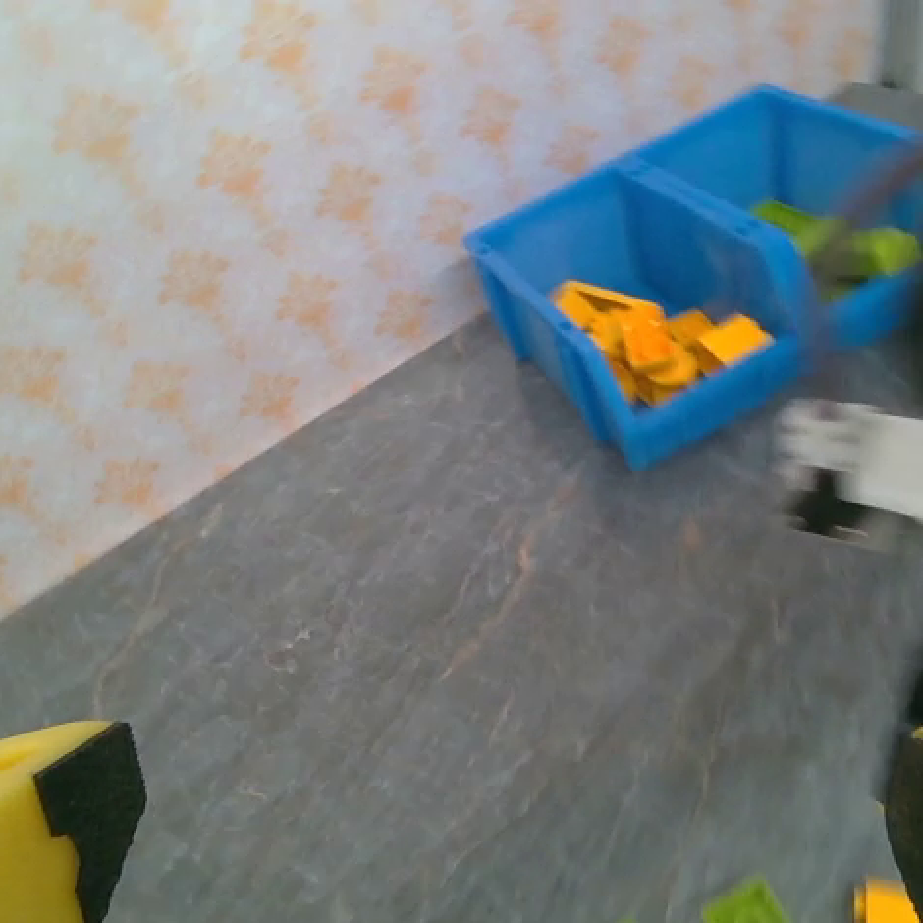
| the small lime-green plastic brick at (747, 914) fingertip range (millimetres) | 313 |
